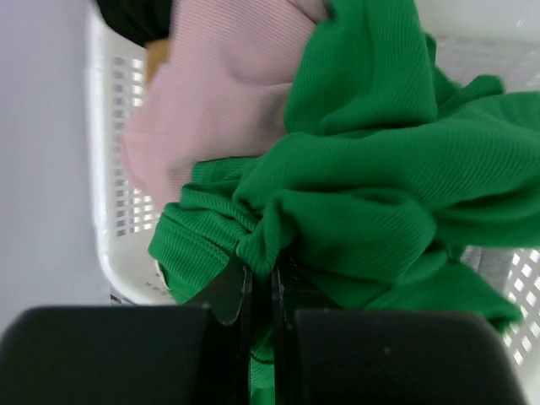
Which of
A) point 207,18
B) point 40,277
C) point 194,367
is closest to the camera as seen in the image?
point 194,367

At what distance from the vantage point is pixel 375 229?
0.11 m

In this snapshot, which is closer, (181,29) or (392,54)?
(392,54)

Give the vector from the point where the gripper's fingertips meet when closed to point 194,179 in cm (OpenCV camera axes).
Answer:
(-3.8, -3.3, 2.1)

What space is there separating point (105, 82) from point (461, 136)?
262 mm

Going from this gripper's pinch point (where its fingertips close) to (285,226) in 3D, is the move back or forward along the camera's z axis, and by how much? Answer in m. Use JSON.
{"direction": "back", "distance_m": 0.036}

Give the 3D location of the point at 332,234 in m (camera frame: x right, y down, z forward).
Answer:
(0.021, 0.010, 0.112)

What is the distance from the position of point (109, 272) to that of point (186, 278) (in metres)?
0.22

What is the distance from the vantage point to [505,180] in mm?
109

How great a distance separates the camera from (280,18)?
0.15 meters

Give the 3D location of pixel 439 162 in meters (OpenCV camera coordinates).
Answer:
(0.055, -0.014, 0.108)

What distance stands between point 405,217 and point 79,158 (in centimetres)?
41.3

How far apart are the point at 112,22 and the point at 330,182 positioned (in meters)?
0.23

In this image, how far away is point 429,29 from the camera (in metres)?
0.16

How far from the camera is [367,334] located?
32 mm

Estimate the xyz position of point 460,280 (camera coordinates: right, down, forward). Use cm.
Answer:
(8.0, 3.2, 13.8)

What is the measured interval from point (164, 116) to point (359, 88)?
10.6 centimetres

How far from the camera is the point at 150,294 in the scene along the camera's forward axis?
1.025 ft

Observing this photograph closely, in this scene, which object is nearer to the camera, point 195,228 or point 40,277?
point 195,228

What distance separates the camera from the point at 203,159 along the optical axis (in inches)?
6.76

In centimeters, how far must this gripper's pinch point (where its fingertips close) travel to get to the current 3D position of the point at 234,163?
4.5

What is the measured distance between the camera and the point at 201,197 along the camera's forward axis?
145 mm

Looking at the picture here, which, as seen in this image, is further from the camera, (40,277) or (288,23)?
(40,277)

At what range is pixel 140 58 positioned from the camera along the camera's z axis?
0.894ft

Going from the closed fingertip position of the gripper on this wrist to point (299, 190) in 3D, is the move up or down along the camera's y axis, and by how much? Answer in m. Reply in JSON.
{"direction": "up", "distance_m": 0.025}

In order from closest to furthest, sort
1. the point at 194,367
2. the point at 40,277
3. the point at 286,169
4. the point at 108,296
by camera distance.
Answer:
the point at 194,367, the point at 286,169, the point at 40,277, the point at 108,296

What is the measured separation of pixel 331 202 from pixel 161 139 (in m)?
0.12
